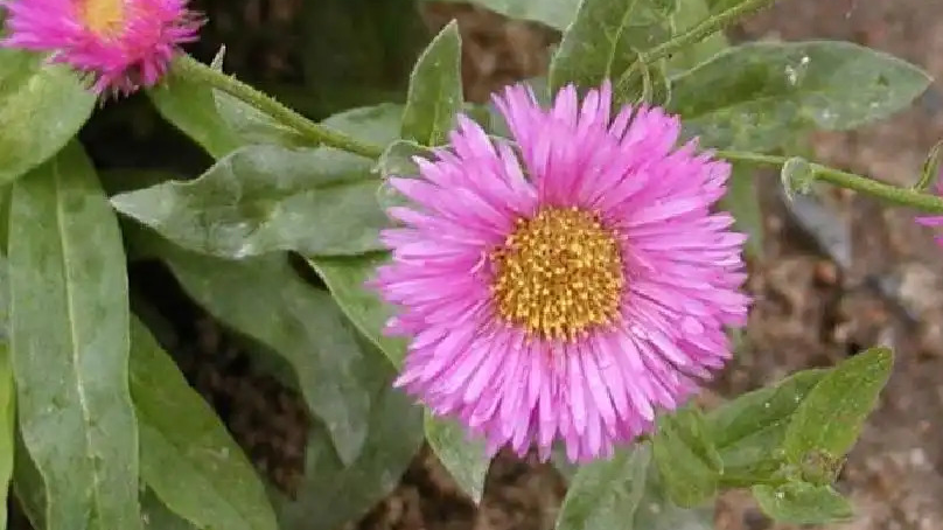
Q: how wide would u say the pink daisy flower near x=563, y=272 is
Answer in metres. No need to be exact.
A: Around 0.04 metres.
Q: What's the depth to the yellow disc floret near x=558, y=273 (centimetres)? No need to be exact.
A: Around 28 centimetres.
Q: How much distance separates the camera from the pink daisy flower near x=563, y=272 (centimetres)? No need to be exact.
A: Around 28 centimetres.
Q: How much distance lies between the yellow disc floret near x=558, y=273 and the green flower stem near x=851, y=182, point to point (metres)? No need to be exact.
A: Around 0.03 metres.
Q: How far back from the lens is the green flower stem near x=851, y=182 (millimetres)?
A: Around 282 millimetres.
